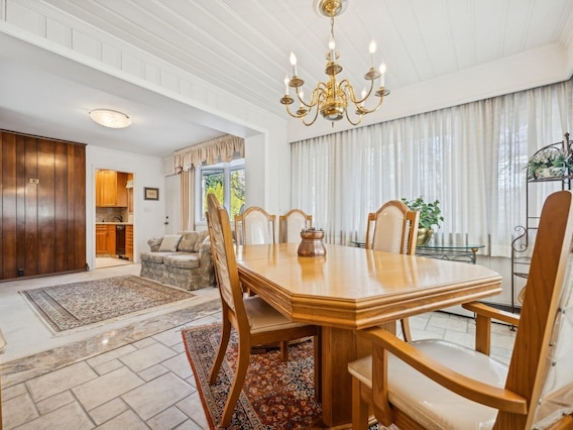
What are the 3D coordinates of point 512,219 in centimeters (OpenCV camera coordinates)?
(226, 5, 269)

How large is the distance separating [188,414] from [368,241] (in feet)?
6.11

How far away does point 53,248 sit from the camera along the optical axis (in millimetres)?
4934

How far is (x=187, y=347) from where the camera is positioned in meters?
2.08

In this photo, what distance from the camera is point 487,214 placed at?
2826 millimetres

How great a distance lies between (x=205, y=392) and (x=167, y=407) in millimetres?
202

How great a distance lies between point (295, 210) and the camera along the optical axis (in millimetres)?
3312

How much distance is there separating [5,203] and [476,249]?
22.4ft

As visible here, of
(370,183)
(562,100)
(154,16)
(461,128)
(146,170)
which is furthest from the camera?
(146,170)

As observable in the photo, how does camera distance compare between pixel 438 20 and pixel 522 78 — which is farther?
pixel 522 78

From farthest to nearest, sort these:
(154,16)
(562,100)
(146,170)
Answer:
(146,170) > (562,100) > (154,16)

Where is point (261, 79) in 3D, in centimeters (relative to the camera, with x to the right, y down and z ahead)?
(-29, -155, 305)

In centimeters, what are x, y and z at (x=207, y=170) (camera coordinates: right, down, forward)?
(-188, -106, 629)

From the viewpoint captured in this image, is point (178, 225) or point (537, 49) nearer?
point (537, 49)

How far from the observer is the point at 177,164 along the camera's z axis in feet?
20.1

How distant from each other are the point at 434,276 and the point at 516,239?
199 centimetres

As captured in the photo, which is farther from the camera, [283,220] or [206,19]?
[283,220]

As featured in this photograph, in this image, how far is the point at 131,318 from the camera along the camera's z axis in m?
2.69

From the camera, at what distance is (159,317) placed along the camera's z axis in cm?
272

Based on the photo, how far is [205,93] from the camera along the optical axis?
3.06m

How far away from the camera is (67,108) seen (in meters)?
3.72

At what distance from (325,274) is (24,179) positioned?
5.96 meters

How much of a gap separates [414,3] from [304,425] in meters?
2.77
